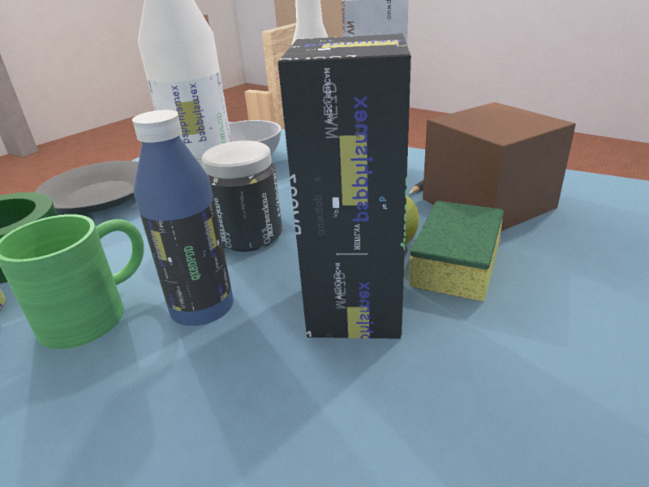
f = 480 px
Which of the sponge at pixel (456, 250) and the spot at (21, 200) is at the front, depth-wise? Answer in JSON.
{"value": "sponge at pixel (456, 250)"}
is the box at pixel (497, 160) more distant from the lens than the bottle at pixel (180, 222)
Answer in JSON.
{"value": true}
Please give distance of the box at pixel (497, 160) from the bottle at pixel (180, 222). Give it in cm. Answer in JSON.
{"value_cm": 28.6}
